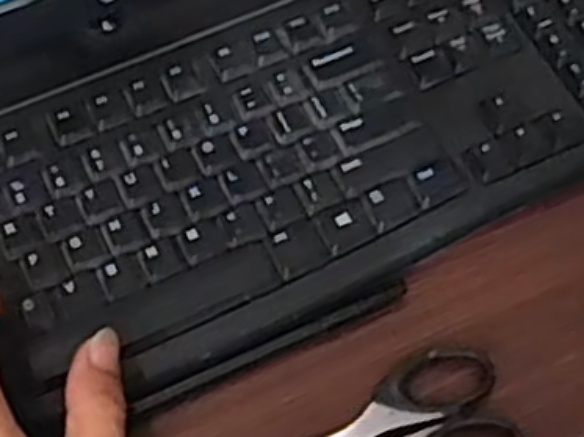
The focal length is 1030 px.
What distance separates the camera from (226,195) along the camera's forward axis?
0.461 metres

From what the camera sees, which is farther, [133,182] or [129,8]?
[129,8]

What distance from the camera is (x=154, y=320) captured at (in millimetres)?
437

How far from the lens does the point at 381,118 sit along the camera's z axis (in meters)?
0.480

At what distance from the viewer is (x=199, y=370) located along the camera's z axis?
436 mm

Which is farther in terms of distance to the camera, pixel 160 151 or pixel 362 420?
pixel 160 151

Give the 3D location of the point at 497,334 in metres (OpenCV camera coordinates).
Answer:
(0.087, 0.049, 0.442)

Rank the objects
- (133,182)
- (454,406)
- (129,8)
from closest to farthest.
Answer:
1. (454,406)
2. (133,182)
3. (129,8)

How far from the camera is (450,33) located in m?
0.504

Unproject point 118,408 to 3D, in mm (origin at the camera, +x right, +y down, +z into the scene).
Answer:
(-66, 72, 391)

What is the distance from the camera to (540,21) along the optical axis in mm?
508

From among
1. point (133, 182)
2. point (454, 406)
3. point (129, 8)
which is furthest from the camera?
point (129, 8)

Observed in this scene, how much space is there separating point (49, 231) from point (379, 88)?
167 mm

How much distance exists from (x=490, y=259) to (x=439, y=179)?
0.139 ft

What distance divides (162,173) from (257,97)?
0.195 feet

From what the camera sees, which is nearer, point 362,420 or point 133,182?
point 362,420

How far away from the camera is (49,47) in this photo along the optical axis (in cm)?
53.3

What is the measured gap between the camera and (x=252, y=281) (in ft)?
1.464

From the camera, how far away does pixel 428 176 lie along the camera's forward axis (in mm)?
465

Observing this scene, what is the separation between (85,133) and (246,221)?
0.089 meters

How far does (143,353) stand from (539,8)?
0.256 m

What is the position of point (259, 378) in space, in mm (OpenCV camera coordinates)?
(-14, 67, 438)

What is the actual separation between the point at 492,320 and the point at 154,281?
0.146 m
